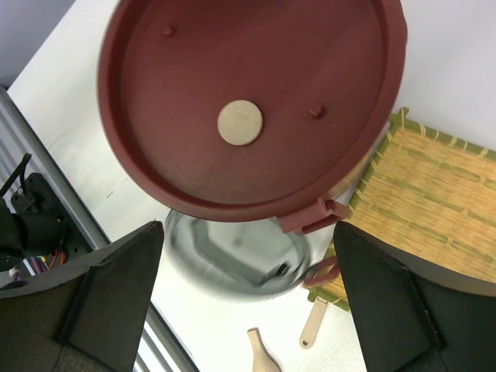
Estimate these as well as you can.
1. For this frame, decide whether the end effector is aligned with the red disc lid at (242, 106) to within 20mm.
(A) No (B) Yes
(A)
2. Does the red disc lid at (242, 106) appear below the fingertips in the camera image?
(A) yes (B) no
(B)
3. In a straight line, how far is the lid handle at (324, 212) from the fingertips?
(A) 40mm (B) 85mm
(A)
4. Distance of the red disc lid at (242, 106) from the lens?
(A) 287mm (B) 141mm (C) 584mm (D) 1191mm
(B)
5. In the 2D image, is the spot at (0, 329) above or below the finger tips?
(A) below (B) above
(A)
